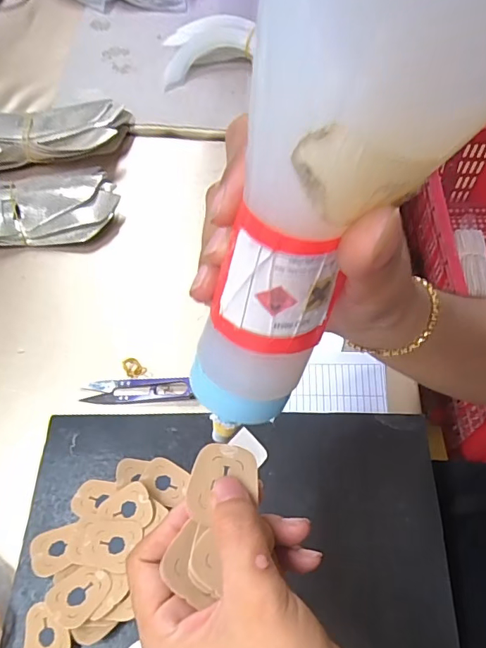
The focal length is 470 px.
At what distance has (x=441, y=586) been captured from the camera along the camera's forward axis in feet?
0.998

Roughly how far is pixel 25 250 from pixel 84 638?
36.5 cm

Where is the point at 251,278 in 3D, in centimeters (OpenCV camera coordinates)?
(0.3, -1.3, 15.2)

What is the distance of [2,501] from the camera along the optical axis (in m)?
0.373

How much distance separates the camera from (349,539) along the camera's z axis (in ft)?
1.068

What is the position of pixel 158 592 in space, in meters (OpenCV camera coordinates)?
(-0.034, 0.109, 0.181)

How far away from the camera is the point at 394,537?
324 mm

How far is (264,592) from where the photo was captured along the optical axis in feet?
0.544

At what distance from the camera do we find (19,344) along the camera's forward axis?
1.469 ft

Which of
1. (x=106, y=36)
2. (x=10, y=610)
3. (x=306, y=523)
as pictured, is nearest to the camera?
(x=306, y=523)

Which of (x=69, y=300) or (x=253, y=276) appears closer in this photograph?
(x=253, y=276)

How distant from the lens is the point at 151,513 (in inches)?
12.61

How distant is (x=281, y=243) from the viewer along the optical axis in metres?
0.141

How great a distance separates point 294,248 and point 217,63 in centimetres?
59.1

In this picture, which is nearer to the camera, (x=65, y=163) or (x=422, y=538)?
(x=422, y=538)

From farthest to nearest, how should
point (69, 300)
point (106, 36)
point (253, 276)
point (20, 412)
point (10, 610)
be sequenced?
point (106, 36), point (69, 300), point (20, 412), point (10, 610), point (253, 276)

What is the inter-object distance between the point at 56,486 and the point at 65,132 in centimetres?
38.2

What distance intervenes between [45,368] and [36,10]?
0.540 m

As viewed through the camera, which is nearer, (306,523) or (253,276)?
(253,276)

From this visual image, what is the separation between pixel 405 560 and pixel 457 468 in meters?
0.235

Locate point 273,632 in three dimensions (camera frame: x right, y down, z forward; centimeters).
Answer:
(1.1, 11.3, 15.8)

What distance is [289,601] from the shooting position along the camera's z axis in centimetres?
17.0

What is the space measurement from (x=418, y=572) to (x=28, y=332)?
1.282 feet
